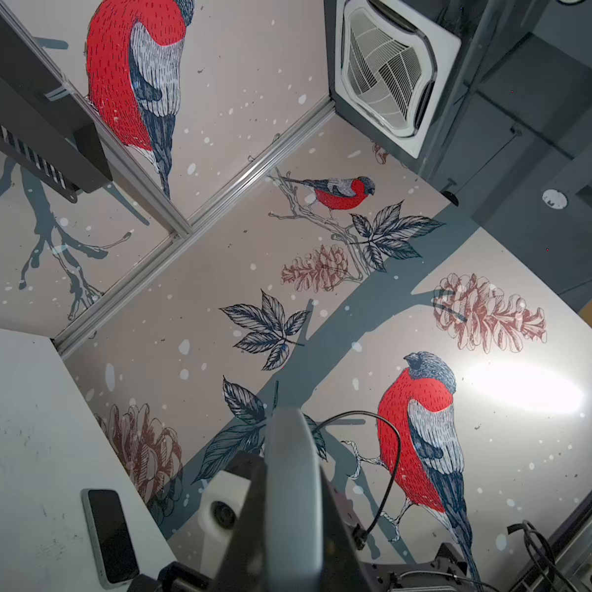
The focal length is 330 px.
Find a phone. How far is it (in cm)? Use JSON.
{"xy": [112, 547], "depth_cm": 53.9}
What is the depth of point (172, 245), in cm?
88.2
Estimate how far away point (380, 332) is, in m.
0.756
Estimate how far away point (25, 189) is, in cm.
56.2
